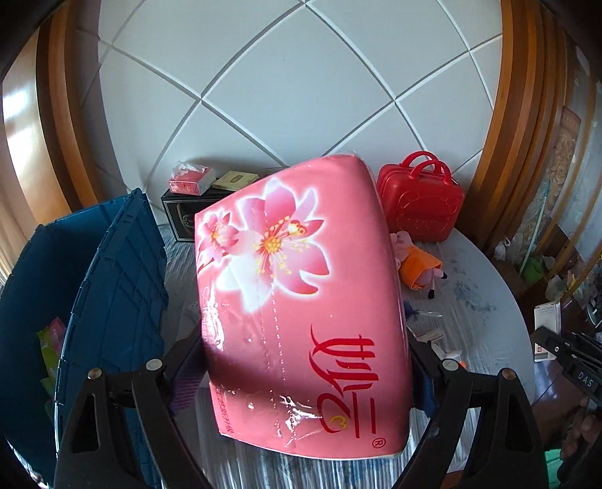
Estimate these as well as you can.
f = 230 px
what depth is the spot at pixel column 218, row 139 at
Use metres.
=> 0.623 metres
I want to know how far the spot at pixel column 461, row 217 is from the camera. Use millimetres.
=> 860 millimetres
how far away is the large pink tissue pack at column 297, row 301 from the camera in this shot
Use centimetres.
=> 8.2 centimetres
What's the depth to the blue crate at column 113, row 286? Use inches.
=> 10.2 inches
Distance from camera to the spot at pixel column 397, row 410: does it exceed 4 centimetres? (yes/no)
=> yes
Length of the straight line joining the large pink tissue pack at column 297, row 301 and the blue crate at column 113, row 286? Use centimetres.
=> 33.2 centimetres
